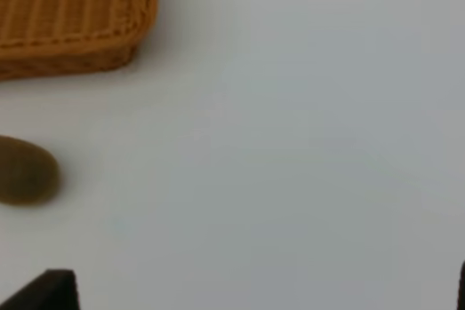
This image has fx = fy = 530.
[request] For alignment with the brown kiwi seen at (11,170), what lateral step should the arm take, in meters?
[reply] Roughly 0.173 m to the left for the brown kiwi seen at (11,170).
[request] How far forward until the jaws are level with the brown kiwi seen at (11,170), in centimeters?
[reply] Estimated 25.3 cm.
